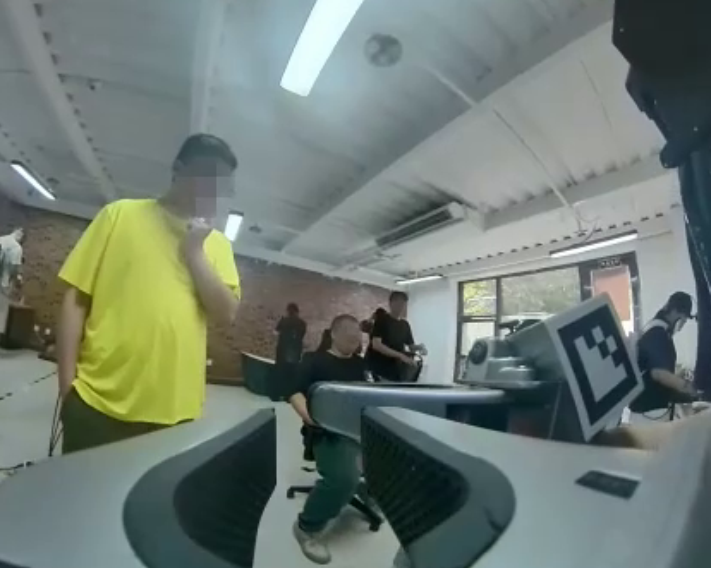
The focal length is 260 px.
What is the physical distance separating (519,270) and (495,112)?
3999mm

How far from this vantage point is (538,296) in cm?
464.9

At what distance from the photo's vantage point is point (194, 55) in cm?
113.4

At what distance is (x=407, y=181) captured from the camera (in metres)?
2.808

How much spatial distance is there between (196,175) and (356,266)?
481.7 centimetres

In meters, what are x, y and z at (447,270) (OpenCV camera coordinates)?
(2.066, -0.304, 5.733)

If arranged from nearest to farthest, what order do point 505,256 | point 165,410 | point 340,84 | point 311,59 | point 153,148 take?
point 165,410
point 311,59
point 340,84
point 153,148
point 505,256

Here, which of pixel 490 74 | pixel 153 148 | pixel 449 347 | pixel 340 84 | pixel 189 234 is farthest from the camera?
pixel 449 347

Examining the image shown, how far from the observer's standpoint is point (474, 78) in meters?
1.487

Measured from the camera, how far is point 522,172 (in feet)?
7.952

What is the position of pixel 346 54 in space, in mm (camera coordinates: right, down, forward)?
(-21, -1538, 1392)

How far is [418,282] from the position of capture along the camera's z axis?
20.372 feet

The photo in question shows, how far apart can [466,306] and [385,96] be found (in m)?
4.955

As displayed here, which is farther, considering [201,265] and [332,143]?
[332,143]

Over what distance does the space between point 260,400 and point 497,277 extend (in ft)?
16.942

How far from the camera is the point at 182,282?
0.684 metres

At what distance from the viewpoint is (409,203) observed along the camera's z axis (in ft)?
10.664

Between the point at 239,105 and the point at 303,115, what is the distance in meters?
0.556

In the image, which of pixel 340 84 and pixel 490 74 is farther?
pixel 340 84

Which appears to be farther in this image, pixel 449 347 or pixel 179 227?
pixel 449 347

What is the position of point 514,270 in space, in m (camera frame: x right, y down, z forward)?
(3.282, -0.275, 5.008)

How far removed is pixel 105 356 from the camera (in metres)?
0.481

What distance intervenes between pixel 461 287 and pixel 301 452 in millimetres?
4926
